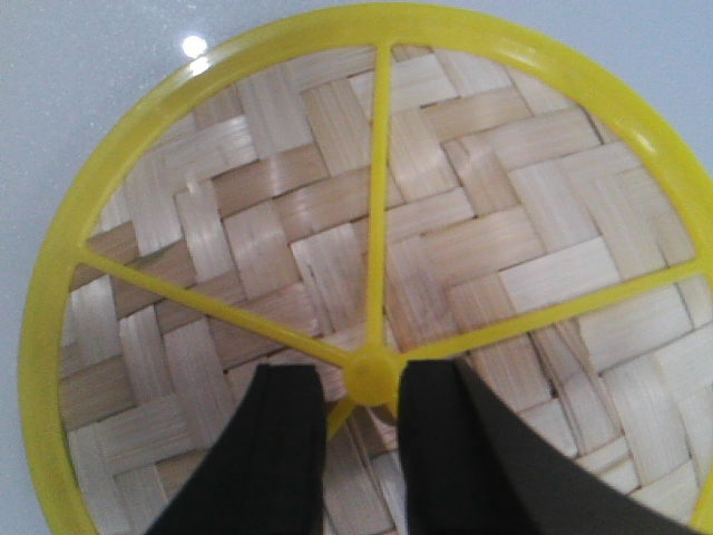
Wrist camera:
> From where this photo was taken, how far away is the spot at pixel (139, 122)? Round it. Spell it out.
seventeen centimetres
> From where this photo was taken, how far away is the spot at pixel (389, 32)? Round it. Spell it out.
seventeen centimetres
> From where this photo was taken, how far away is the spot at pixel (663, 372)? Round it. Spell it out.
fifteen centimetres
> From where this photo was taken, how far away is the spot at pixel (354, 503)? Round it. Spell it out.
fourteen centimetres
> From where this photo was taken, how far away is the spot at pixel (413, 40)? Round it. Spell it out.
seventeen centimetres
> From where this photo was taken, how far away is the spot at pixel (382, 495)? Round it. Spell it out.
fourteen centimetres
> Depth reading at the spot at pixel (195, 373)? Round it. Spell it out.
fifteen centimetres
